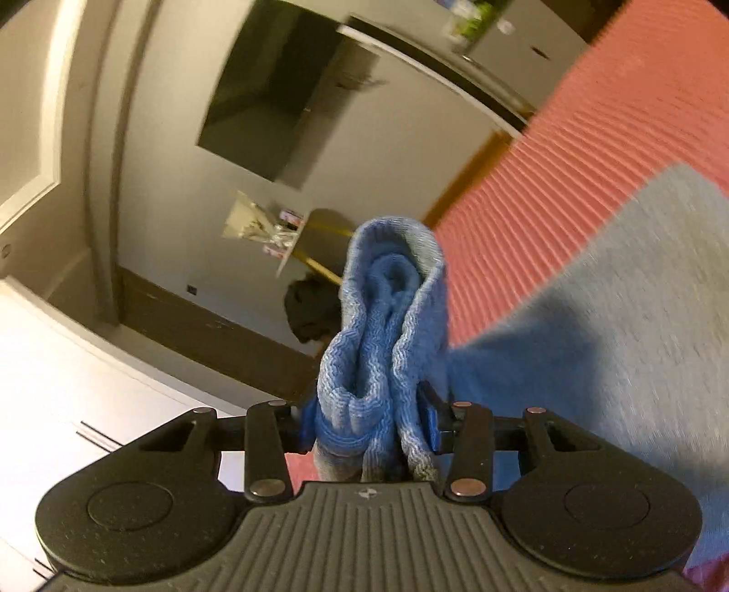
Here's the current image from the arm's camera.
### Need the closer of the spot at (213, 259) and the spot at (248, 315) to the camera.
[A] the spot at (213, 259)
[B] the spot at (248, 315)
[A]

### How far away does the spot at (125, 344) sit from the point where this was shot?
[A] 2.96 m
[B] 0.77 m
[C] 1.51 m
[A]

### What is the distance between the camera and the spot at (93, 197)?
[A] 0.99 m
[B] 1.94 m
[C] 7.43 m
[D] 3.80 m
[B]

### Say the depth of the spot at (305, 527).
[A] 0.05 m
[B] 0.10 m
[A]

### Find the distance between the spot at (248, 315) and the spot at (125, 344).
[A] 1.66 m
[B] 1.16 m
[A]

